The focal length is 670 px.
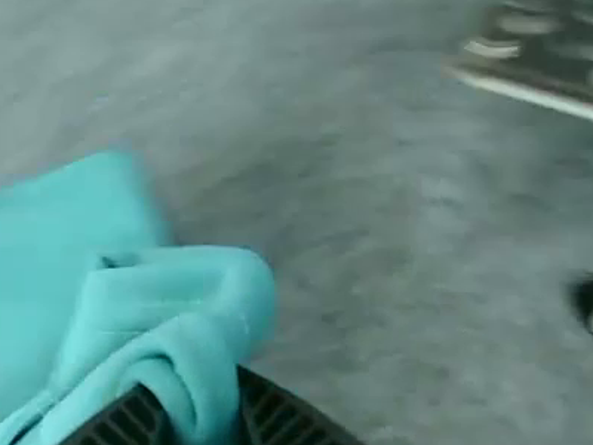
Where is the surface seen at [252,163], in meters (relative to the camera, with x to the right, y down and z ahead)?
(-0.021, -0.028, 0.325)

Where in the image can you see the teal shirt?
(71, 284)

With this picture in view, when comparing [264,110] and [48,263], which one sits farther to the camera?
[264,110]

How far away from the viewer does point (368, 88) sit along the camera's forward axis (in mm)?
338

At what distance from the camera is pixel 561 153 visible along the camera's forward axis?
331mm

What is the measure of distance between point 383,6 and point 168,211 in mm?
150

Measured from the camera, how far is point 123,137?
327mm

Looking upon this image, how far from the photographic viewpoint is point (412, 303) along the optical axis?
1.010 feet

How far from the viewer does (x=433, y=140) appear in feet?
1.085

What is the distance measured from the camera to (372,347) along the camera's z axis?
30.1 centimetres

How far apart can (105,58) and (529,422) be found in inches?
10.38

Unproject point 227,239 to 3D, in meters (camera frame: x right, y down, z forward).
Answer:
(-0.032, 0.008, 0.313)

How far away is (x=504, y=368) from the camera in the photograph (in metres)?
0.301

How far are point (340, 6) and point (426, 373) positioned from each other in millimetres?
186

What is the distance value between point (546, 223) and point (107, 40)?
0.231 meters

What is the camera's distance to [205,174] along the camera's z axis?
0.322 m

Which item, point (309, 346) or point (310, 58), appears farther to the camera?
point (310, 58)

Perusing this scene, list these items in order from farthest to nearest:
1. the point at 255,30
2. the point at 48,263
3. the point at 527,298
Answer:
1. the point at 255,30
2. the point at 527,298
3. the point at 48,263
